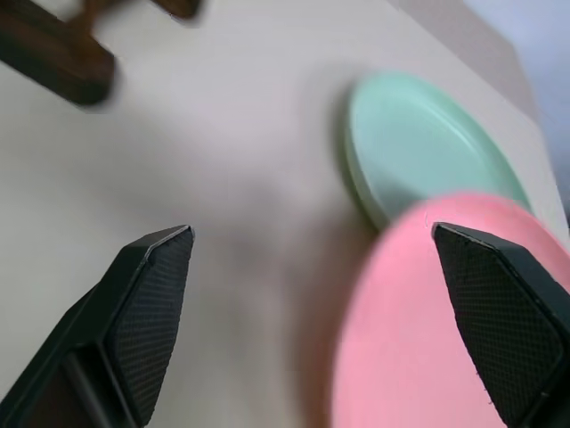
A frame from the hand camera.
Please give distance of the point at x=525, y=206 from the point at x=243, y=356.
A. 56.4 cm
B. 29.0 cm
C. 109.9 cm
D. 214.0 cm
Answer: B.
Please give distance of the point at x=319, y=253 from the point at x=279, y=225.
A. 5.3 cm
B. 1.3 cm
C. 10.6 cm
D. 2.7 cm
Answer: D.
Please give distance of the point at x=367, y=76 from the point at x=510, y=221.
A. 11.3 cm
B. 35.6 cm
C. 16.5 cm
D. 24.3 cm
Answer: C.
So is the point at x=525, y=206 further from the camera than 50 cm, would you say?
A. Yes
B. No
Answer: B.
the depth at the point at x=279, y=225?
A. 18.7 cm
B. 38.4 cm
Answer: A.
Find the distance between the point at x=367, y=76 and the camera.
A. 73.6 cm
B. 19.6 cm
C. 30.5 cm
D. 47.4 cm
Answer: C.
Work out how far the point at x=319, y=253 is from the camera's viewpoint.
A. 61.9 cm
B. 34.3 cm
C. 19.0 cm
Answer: C.
